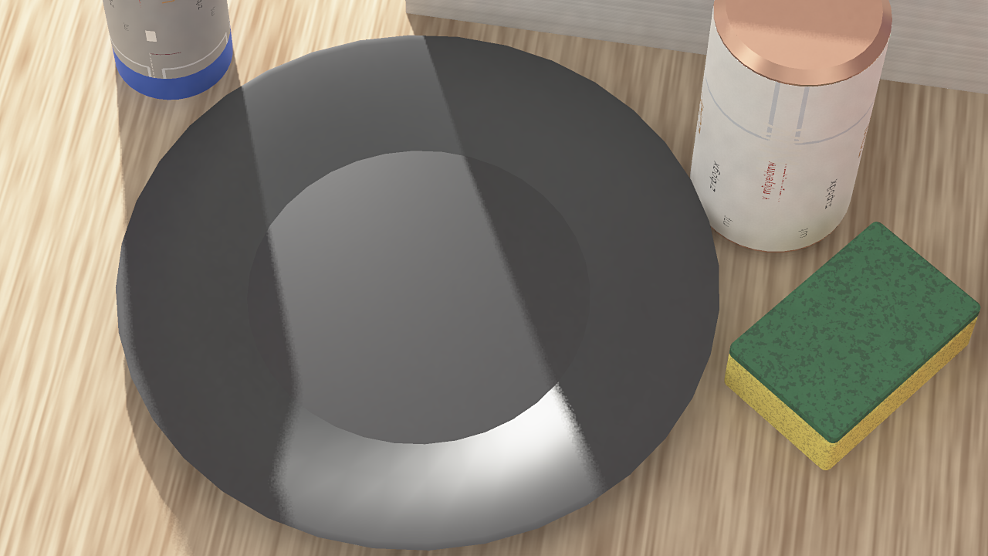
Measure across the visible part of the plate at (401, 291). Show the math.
Actual span ≈ 23.6 cm
Edge pixels: (116, 282), (718, 303)
Apparent span = sqrt((718 - 116)^2 + (303 - 282)^2) = 602 px
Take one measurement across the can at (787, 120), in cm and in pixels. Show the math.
Actual span ≈ 6.4 cm
Edge pixels: (700, 108), (866, 131)
Apparent span = sqrt((866 - 700)^2 + (131 - 108)^2) = 168 px
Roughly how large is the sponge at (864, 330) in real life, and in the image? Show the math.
Actual span ≈ 8.9 cm
Edge pixels: (766, 419), (934, 267)
Apparent span = sqrt((934 - 766)^2 + (419 - 267)^2) = 227 px
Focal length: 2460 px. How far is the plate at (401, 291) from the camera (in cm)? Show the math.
Depth = focal length * actual span / apparent span = 2460 * 23.6 / 602 = 96.4 cm
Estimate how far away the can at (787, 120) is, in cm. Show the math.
Depth = focal length * actual span / apparent span = 2460 * 6.4 / 168 = 93.7 cm
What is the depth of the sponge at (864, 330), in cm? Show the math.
Depth = focal length * actual span / apparent span = 2460 * 8.9 / 227 = 96.4 cm
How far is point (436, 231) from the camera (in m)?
0.99
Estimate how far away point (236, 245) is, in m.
0.99
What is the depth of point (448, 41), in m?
1.03
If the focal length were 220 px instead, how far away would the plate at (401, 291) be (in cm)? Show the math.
Depth = focal length * actual span / apparent span = 220 * 23.6 / 602 = 8.6 cm
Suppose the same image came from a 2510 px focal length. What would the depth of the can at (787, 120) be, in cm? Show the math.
Depth = focal length * actual span / apparent span = 2510 * 6.4 / 168 = 95.6 cm
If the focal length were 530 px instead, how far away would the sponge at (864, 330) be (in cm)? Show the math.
Depth = focal length * actual span / apparent span = 530 * 8.9 / 227 = 20.8 cm
